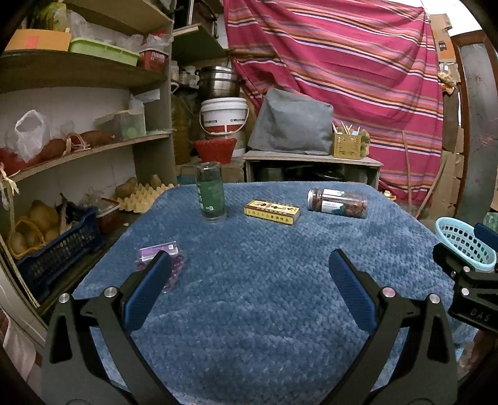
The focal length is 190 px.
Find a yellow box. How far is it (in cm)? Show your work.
Position in the image: (272, 212)
Opposite edges: (244, 206), (298, 217)
Size in pixels = sqrt((298 - 244)^2 + (217 - 206)^2) = 55 px
Physical size ≈ 12.7 cm
Depth = focal length * physical size / size in pixels = 190 * 12.7 / 55 = 43.9 cm
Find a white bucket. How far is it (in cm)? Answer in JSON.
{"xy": [224, 115], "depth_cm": 105.8}
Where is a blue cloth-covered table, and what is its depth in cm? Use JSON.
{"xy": [265, 296], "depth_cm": 22.8}
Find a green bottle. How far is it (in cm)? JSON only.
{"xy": [211, 192], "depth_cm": 39.5}
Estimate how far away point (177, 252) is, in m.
0.310
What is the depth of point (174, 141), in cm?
94.9
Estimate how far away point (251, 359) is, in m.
0.141
